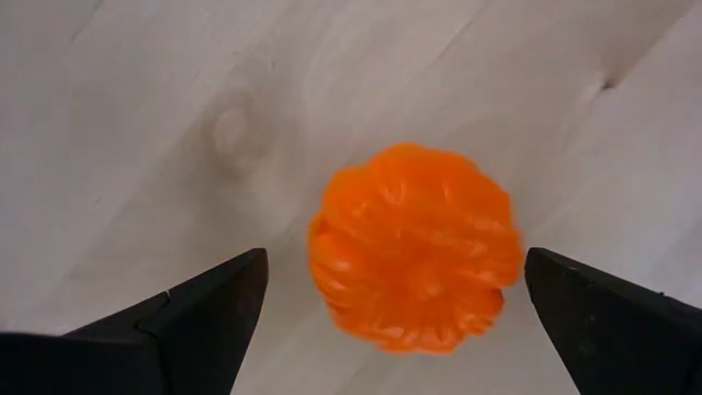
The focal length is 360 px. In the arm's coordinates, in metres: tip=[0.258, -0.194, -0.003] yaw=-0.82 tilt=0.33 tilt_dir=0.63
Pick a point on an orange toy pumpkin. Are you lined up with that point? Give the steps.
Orange toy pumpkin: pixel (415, 251)
Spot straight below the gripper: (387, 263)
Gap right in the image ~ 0.003 m
Gap up in the image ~ 0.009 m
Image right, in the arm's axes = (cos(yaw), sin(yaw)) = (cos(-0.82), sin(-0.82)) = (0.682, -0.731)
Image up, in the arm's axes = (-sin(yaw), cos(yaw)) = (0.731, 0.682)
Move = gap right * image right + gap up * image up = 0.003 * (0.682, -0.731) + 0.009 * (0.731, 0.682) = (0.009, 0.004) m
Target = tip + move = (0.258, -0.194) + (0.009, 0.004) = (0.267, -0.190) m
Distance to move = sqrt(0.009**2 + 0.004**2) = 0.010 m
Lined up (within 0.02 m)? 0.010 < 0.02, so yes
